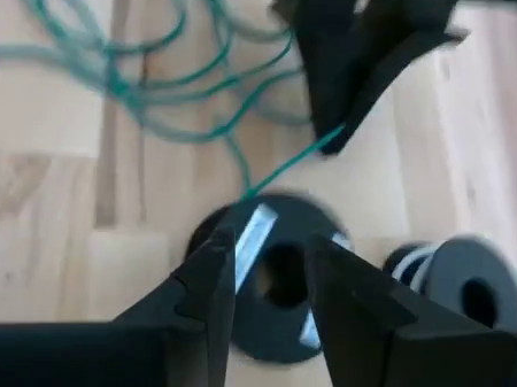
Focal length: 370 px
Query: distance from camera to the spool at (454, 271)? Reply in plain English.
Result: Looking through the camera, the spool at (454, 271) is about 18.1 centimetres away.
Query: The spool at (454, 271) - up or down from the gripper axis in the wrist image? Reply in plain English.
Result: Aiming the end effector at the spool at (454, 271) requires, in the camera image, a move down.
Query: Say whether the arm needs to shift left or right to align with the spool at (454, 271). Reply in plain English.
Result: Measured against the claw, the spool at (454, 271) lies right.
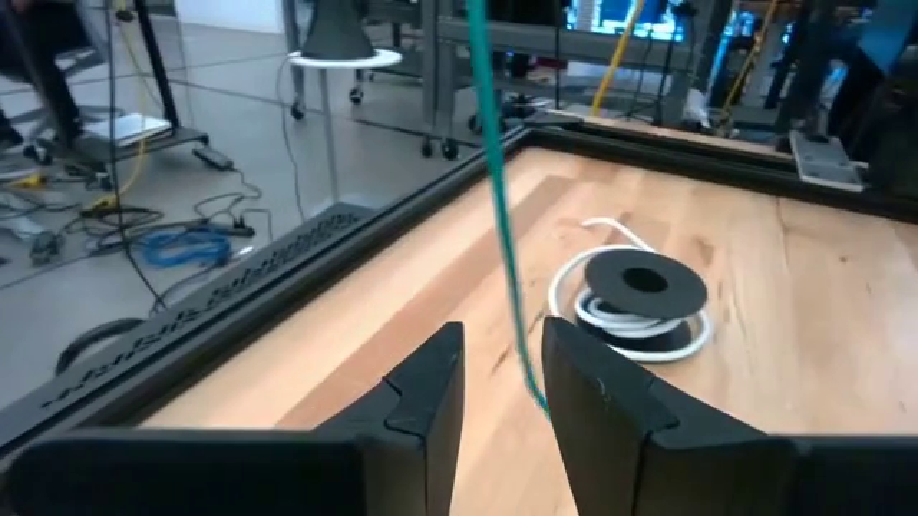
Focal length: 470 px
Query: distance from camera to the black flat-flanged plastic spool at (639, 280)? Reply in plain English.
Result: Looking through the camera, the black flat-flanged plastic spool at (639, 280) is about 27.6 centimetres away.
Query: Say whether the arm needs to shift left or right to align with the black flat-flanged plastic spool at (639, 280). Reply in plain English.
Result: Measured against the claw, the black flat-flanged plastic spool at (639, 280) lies right.
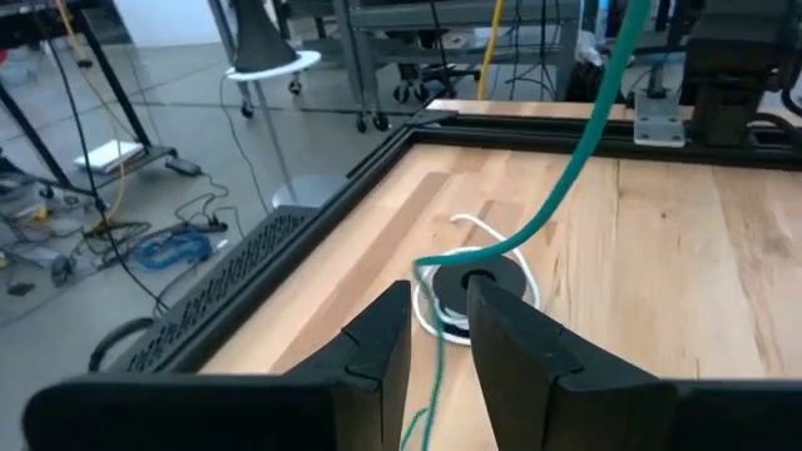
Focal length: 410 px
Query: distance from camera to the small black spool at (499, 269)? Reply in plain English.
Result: Looking through the camera, the small black spool at (499, 269) is about 30.1 centimetres away.
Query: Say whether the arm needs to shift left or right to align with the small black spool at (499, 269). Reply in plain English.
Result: Measured against the claw, the small black spool at (499, 269) lies right.
